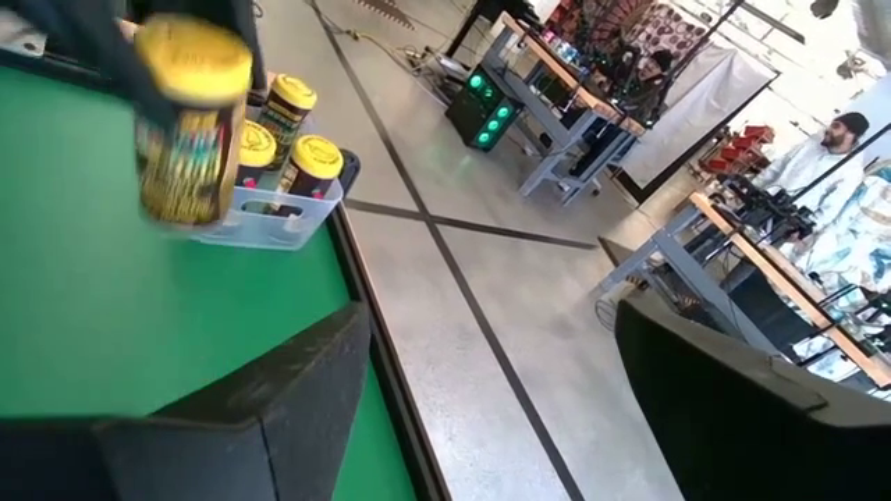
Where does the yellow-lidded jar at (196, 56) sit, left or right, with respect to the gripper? From what I can see, left.
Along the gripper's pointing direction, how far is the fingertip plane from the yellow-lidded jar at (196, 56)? 13 centimeters more.
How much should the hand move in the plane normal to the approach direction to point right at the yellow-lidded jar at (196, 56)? It's 12 centimeters to the left and 7 centimeters up in the gripper's frame.
